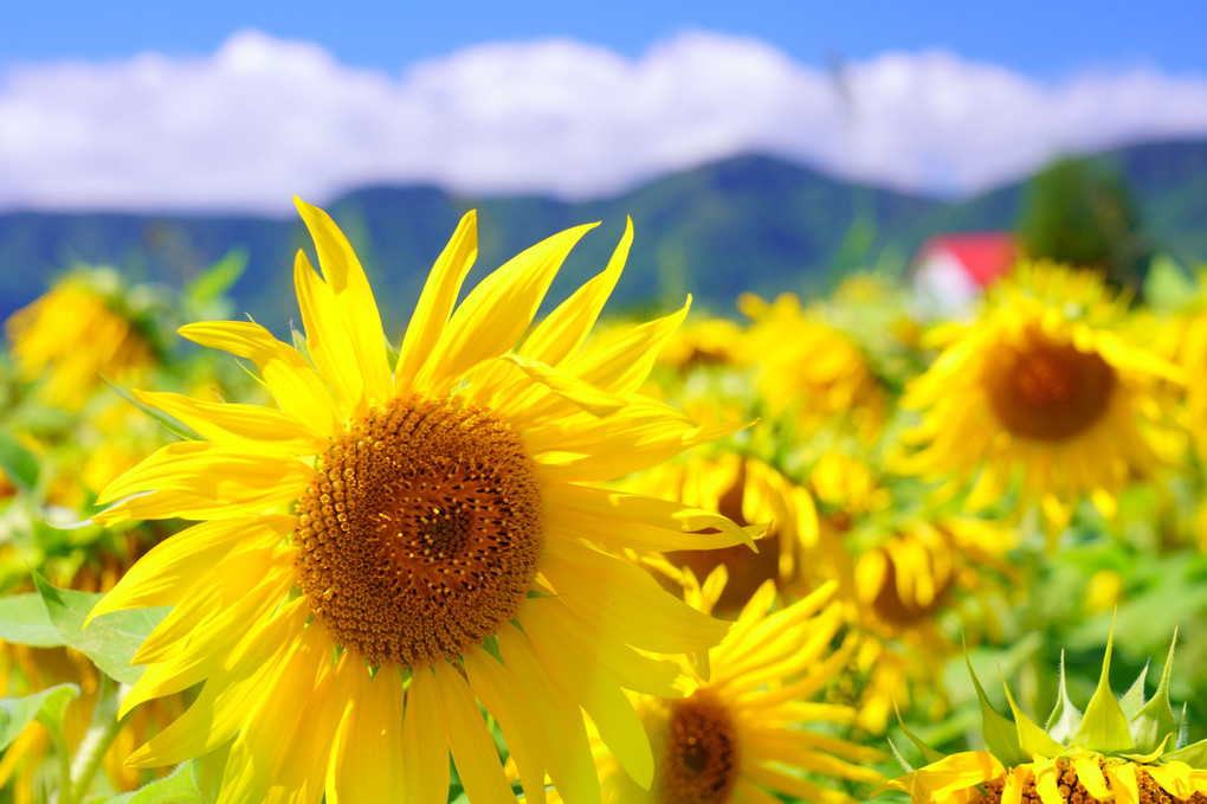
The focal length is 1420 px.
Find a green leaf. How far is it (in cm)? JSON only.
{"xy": [102, 630], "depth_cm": 54.5}
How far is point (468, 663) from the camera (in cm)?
55.8
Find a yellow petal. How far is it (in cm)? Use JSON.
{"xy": [637, 519], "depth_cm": 55.0}
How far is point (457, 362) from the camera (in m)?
0.55
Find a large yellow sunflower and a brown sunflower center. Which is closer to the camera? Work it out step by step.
Large yellow sunflower: pixel (1039, 396), depth ≈ 99.6 cm
Brown sunflower center: pixel (420, 532), depth ≈ 54.8 cm
Comparison: 54.8 < 99.6
Closer to the camera: brown sunflower center
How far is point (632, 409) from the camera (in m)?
0.54
